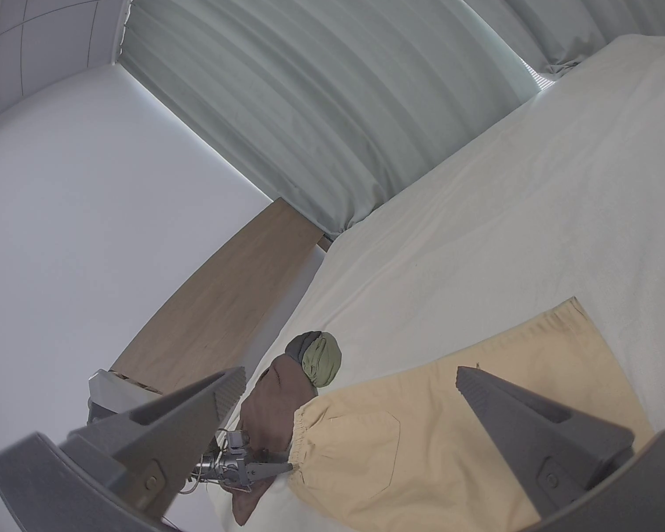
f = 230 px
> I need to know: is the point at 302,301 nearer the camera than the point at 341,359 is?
no
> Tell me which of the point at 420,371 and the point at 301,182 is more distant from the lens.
point at 301,182
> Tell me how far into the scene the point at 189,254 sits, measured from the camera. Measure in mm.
1064
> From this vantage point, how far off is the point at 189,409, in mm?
57
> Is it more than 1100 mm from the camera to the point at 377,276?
no
